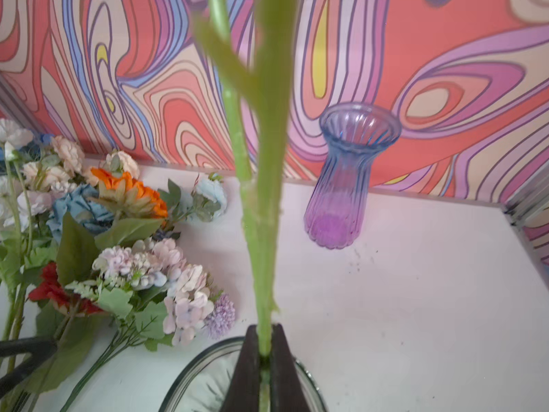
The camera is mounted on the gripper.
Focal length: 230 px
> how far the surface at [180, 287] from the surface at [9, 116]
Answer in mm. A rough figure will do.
689 mm
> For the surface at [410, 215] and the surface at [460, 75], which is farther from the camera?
the surface at [410, 215]
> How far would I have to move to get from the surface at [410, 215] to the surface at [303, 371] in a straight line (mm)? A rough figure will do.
443 mm
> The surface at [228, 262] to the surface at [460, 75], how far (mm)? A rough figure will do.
489 mm
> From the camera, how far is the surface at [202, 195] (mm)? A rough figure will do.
442 mm
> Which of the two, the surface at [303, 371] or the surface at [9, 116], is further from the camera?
the surface at [9, 116]
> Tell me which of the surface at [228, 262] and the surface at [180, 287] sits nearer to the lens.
the surface at [180, 287]
